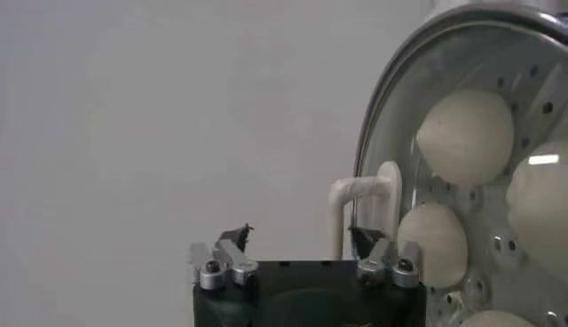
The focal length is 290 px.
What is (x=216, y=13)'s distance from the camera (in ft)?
1.748

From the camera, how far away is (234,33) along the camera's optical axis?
53.1 centimetres

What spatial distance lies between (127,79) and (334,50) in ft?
1.212

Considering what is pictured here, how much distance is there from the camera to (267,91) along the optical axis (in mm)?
519

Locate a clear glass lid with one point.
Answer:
(401,115)

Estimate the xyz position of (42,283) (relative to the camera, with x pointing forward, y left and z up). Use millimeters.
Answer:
(450, 378, -184)

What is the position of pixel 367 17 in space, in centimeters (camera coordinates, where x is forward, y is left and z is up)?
(55.8, -15.8, 28.2)

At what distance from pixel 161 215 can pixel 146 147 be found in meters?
0.116

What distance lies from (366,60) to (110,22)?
461 millimetres

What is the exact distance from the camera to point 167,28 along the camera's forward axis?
1.693ft

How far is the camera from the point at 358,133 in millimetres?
519

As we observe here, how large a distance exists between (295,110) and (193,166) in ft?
0.663

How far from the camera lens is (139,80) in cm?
49.6

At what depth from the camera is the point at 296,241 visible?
0.501m

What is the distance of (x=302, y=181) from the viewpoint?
50.5cm
